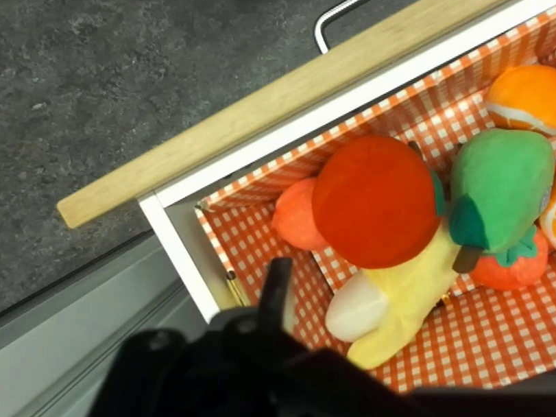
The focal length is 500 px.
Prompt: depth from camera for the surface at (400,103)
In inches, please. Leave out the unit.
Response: 10.6

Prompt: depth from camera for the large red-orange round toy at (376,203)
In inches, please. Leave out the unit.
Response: 11.2

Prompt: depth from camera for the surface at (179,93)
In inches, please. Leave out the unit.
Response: 47.5

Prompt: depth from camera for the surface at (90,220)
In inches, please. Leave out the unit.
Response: 12.1

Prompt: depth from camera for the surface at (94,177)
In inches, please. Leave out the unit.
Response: 51.9

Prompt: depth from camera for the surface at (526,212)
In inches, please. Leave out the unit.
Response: 11.6

